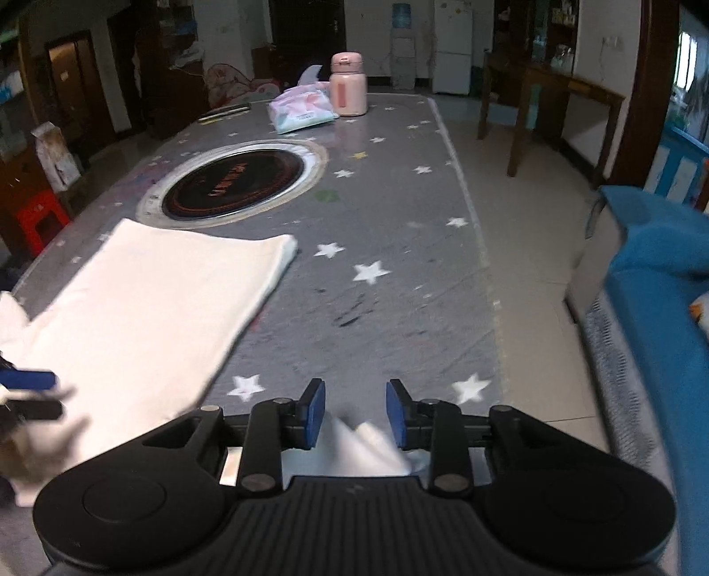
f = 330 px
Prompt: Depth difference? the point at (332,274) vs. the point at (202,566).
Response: About 263 millimeters

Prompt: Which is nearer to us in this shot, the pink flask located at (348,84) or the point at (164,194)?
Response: The point at (164,194)

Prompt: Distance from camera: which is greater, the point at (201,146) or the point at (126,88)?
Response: The point at (126,88)

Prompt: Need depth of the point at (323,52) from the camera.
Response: About 3554 millimeters

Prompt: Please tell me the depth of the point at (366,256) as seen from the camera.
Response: About 311 millimeters

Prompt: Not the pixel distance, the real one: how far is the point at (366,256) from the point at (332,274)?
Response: About 39 millimeters

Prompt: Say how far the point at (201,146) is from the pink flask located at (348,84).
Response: About 345 millimeters

